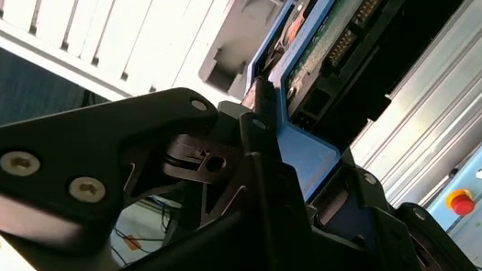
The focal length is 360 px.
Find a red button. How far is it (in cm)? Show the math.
Location: (463, 204)
Endpoints: (454, 197), (470, 212)
Apparent span = sqrt((470 - 454)^2 + (212 - 197)^2) = 22 px
True span: about 3.1 cm
Depth = focal length * true span / apparent span = 360 * 3.1 / 22 = 50.7 cm
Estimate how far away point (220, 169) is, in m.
0.11
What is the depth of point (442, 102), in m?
0.48
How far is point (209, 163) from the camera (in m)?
0.11
